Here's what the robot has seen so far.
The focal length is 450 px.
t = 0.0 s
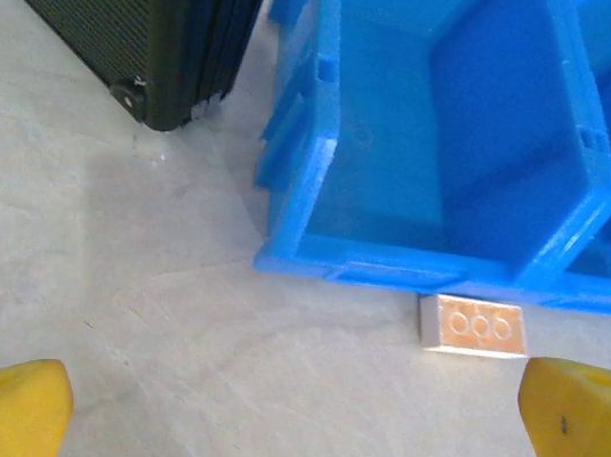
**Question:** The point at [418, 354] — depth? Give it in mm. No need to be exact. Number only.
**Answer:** 284

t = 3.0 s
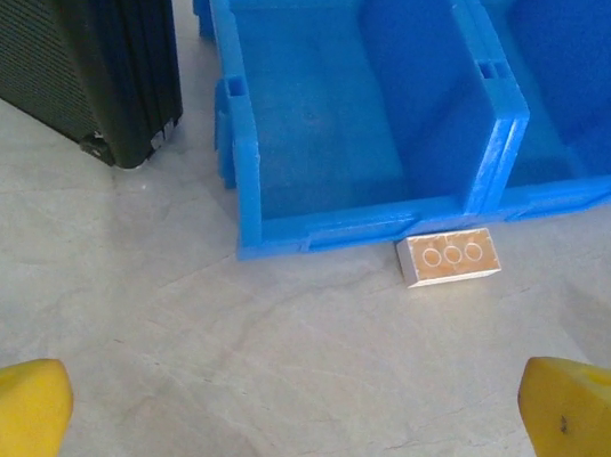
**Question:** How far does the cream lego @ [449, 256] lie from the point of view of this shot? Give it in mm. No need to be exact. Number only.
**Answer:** 311

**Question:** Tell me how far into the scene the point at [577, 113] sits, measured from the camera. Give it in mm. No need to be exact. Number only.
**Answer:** 372

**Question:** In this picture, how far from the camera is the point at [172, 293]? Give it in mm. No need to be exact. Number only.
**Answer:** 288

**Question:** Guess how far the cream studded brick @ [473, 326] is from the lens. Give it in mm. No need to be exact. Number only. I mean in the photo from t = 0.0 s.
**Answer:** 279

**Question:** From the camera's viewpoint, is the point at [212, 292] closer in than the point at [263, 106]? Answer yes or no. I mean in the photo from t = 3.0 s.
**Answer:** yes

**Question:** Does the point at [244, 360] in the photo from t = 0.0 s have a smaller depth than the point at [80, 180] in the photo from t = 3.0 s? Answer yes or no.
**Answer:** yes

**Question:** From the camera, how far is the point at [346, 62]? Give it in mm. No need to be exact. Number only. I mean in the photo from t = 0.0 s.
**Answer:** 337

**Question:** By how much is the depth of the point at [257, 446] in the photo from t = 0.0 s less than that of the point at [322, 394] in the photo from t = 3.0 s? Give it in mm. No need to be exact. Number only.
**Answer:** 51

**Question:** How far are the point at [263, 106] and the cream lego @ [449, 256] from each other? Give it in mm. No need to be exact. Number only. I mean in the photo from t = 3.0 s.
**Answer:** 178

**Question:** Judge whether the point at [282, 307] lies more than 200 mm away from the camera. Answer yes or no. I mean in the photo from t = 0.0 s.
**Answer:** yes

